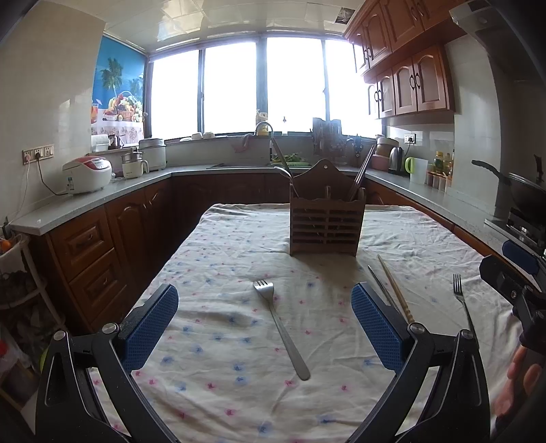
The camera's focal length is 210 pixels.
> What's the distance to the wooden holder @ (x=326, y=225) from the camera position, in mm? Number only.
388
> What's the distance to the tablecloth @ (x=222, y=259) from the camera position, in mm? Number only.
399
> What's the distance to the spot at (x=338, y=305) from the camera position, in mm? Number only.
272
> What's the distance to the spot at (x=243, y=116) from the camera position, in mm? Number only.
1975
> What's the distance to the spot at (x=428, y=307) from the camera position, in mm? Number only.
233
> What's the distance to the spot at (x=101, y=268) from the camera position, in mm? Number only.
779
